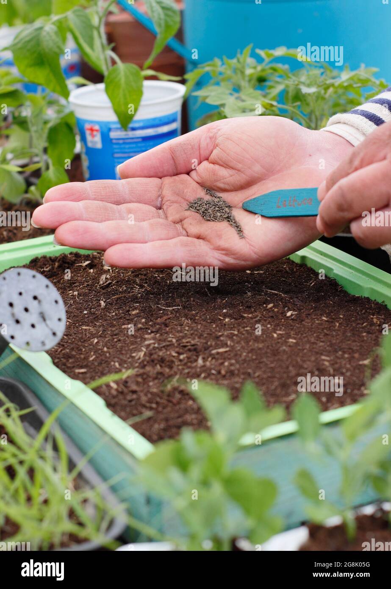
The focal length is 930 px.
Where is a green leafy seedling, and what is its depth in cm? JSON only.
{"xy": [215, 474], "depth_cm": 51.2}
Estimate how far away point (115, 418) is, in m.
0.627
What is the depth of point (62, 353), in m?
0.718
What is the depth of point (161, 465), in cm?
51.7
